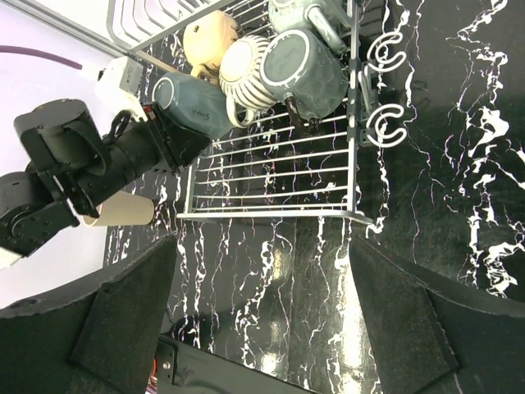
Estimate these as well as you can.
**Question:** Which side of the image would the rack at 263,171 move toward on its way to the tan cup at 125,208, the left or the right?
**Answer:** left

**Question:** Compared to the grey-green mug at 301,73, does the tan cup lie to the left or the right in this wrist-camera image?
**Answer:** left

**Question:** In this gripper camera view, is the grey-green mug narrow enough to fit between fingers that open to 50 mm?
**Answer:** nope

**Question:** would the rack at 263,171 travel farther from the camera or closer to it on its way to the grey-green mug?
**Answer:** closer

